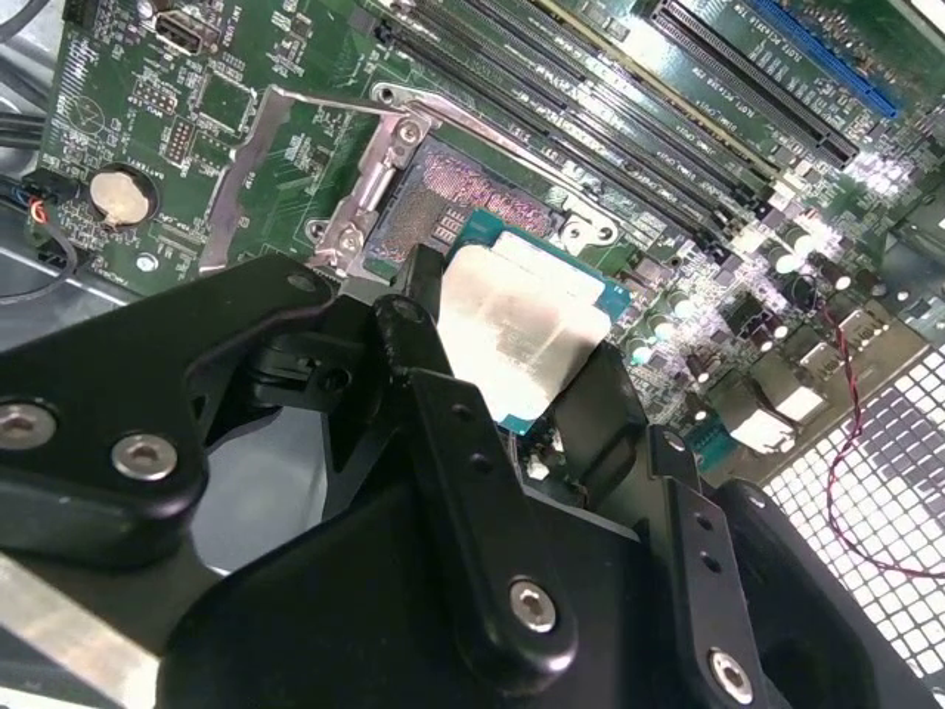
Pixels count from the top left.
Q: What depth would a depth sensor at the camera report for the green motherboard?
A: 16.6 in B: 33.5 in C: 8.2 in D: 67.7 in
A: C
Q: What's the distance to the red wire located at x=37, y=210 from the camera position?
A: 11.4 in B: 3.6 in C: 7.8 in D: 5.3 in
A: C
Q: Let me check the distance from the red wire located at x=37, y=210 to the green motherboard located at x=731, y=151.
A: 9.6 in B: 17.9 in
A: A
